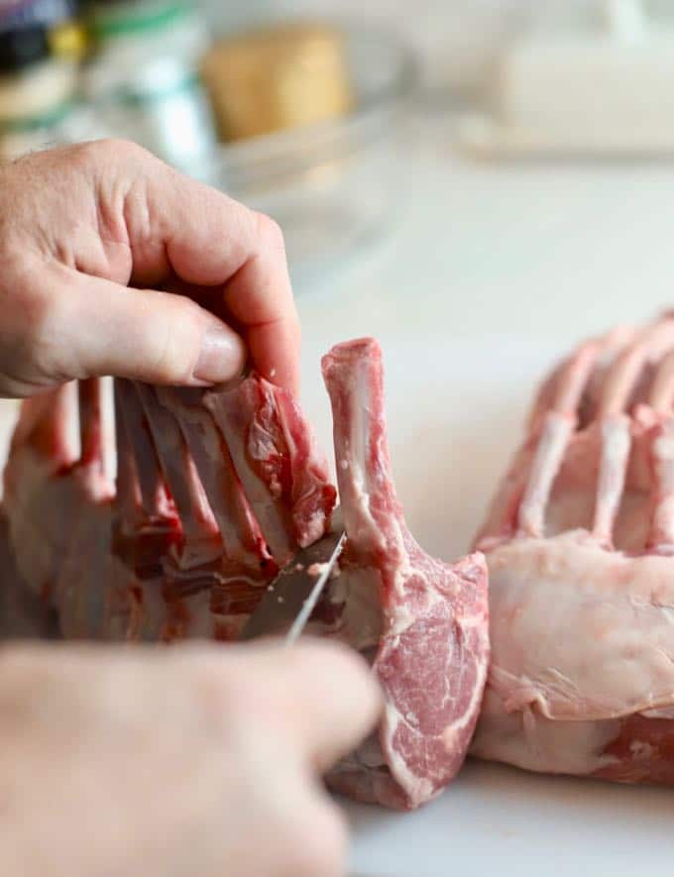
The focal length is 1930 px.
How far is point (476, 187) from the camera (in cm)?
108.2
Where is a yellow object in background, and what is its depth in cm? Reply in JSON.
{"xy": [278, 79], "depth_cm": 107.0}
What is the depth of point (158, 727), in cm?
41.8
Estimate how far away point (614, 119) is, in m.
1.080
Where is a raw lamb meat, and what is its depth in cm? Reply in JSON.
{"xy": [398, 608], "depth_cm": 58.6}
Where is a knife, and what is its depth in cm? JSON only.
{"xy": [296, 590], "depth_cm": 57.5}
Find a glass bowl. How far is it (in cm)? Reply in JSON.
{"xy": [332, 162], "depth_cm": 101.0}
